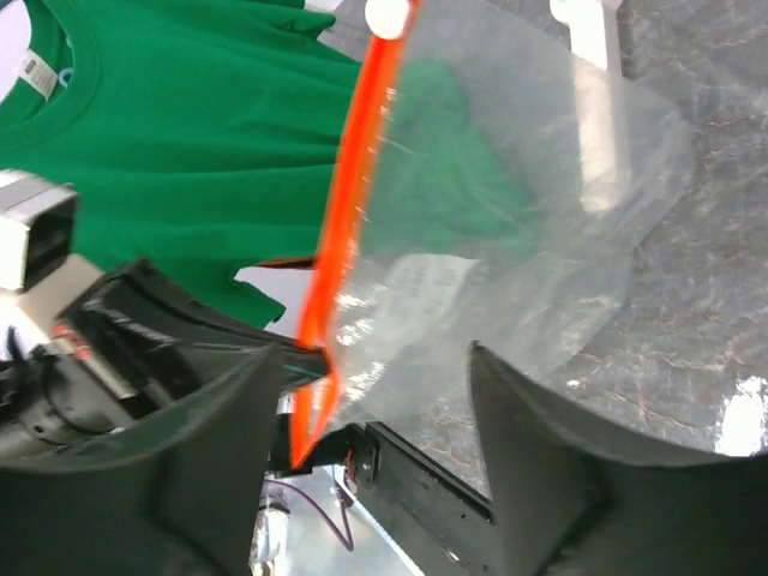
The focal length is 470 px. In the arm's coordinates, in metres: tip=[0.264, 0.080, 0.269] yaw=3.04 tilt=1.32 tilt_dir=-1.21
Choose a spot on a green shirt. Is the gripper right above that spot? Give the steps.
Green shirt: at (180, 132)
Spot straight below the gripper: (758, 360)
Error right in the picture ≈ -0.347 m
Error up in the picture ≈ 0.238 m
Picture right, in the arm's axes = (cos(yaw), sin(yaw)) = (cos(3.04), sin(3.04)) = (-0.995, 0.101)
Picture up, in the arm's axes = (-sin(yaw), cos(yaw)) = (-0.101, -0.995)
Move = error right * picture right + error up * picture up = -0.347 * (-0.995, 0.101) + 0.238 * (-0.101, -0.995) = (0.321, -0.272) m
Goal = tip + move = (0.264, 0.080) + (0.321, -0.272) = (0.585, -0.192) m
Length of the move = sqrt(0.321^2 + (-0.272)^2) = 0.421 m
Lined up (within 0.02 m)? 0.421 >= 0.02, so no
